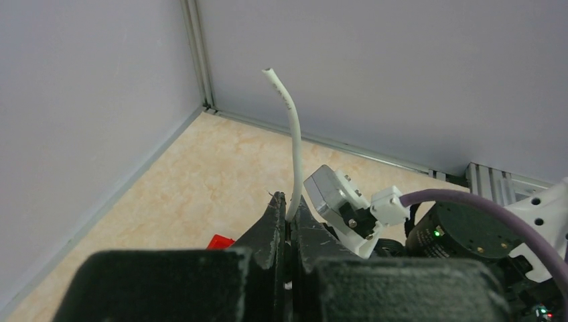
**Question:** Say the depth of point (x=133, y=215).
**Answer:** 57.9 centimetres

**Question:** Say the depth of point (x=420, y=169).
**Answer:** 70.9 centimetres

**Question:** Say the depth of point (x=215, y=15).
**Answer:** 67.6 centimetres

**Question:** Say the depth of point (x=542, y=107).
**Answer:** 56.0 centimetres

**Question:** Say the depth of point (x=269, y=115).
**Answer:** 82.7 centimetres

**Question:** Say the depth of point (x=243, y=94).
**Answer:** 81.0 centimetres

